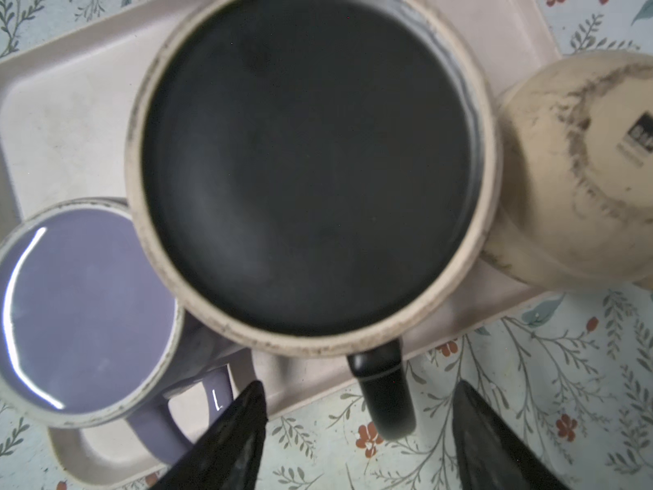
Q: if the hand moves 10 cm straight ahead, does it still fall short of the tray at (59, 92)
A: Yep.
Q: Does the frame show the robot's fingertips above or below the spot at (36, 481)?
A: Above.
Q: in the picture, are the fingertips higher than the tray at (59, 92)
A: Nope.
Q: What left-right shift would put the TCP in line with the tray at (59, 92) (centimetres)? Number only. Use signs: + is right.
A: -21.1
